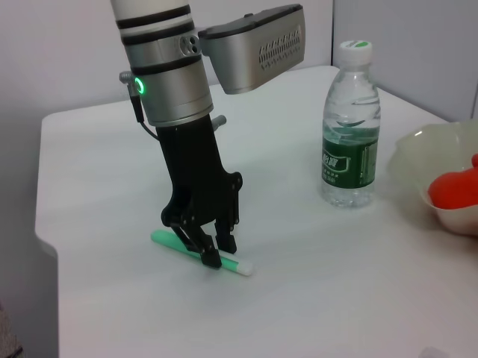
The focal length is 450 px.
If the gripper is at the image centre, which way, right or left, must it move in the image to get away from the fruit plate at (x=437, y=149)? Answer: left
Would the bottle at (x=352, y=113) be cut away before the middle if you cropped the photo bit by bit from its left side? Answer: no
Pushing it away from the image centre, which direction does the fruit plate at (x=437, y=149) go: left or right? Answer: right
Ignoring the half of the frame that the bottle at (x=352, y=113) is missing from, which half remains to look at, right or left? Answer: right
